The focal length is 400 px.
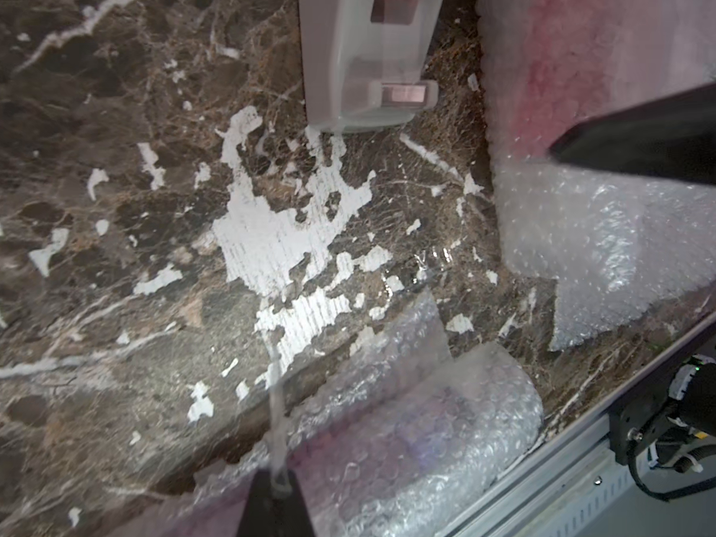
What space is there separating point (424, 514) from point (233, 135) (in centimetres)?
20.6

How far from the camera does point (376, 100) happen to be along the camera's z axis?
6.73 inches

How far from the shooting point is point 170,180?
6.69 inches

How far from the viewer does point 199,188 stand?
0.584ft

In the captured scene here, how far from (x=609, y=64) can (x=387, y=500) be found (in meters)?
0.227

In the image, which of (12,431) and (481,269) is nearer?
(12,431)

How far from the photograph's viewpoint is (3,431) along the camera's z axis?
151 millimetres

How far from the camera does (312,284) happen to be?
22.5 cm

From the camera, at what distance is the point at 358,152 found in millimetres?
222

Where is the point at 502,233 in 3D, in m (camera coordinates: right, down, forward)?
(0.089, -0.021, 0.283)

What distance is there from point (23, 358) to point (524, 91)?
27.7 cm

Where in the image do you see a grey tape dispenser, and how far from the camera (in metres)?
(357,35), 0.173 metres

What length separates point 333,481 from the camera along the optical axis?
0.209m

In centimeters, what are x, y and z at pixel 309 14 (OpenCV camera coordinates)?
(-2.3, -10.9, 18.0)

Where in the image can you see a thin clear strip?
[276,402]

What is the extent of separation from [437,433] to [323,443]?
64 millimetres

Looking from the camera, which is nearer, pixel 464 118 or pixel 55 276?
pixel 55 276

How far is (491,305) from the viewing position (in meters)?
0.311

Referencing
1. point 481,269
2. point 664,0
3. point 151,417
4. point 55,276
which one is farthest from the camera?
point 481,269
